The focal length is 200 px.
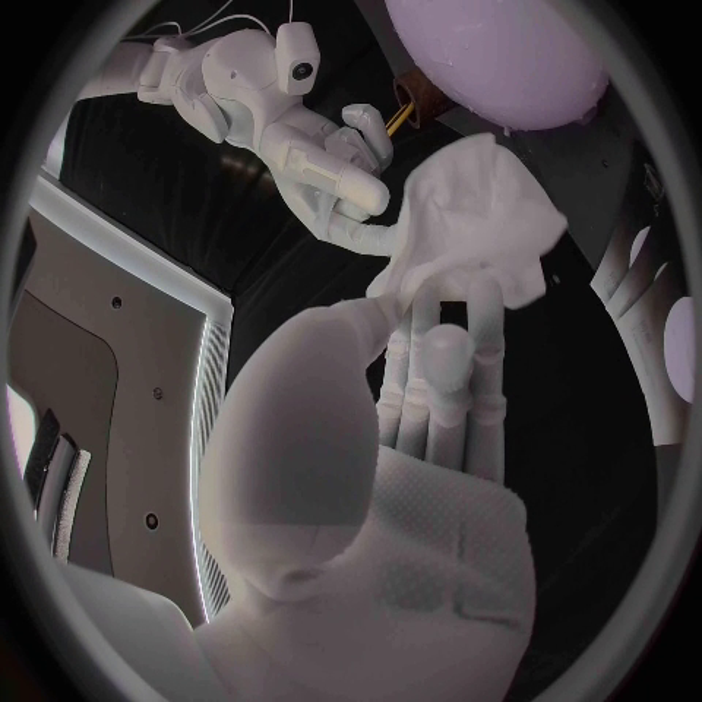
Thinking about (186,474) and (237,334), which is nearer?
(186,474)

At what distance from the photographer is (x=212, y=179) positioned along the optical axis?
2.480ft

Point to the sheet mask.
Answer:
[476, 218]

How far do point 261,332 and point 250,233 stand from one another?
20.57 inches

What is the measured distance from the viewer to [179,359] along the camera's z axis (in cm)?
98.6

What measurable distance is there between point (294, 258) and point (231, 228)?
0.480m

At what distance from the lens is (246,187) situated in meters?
0.851

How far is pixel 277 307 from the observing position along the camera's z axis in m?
1.007

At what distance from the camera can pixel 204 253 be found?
108.0cm

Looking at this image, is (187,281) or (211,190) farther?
(187,281)

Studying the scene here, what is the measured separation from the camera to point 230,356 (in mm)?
1251

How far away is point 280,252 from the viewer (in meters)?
1.121

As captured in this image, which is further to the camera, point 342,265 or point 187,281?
point 187,281

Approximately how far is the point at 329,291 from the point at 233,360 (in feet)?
2.831

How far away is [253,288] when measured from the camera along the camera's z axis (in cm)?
123.8

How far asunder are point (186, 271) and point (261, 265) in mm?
618

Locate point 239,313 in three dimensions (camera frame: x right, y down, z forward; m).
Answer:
(-0.840, -0.231, 1.304)

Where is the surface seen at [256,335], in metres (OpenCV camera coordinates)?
(-0.564, -0.081, 1.074)
